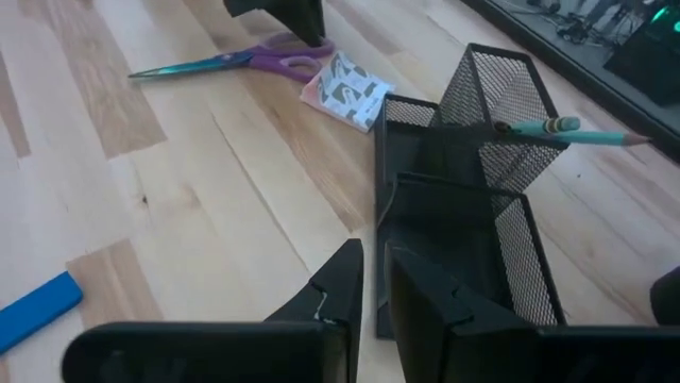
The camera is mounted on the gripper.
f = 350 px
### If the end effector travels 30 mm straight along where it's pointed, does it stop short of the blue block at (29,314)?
yes

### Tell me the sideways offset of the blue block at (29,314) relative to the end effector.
The lateral move that lines the hand up with the blue block at (29,314) is 19 cm to the left.

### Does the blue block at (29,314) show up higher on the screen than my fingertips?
No.

